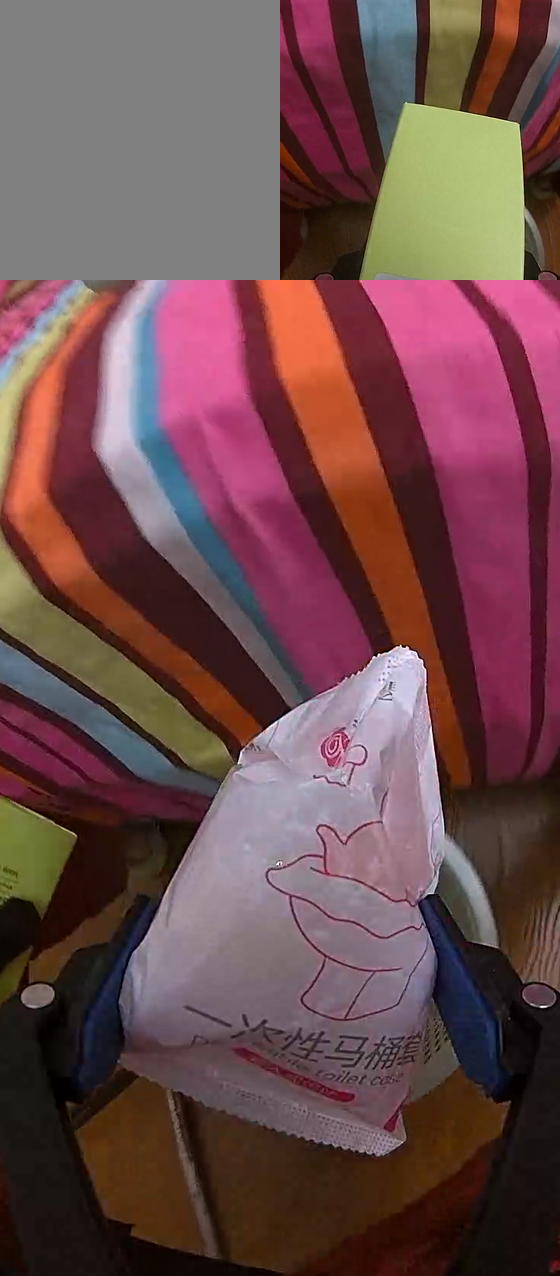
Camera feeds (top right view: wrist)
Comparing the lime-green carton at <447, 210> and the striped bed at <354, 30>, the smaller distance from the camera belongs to the lime-green carton.
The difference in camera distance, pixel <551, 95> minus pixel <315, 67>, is 5.9 cm.
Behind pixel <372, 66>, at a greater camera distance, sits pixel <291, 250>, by 17.9 cm.
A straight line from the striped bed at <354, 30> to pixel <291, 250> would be 34.5 cm long.
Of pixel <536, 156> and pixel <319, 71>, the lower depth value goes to pixel <319, 71>.
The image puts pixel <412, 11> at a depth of 12.2 cm.
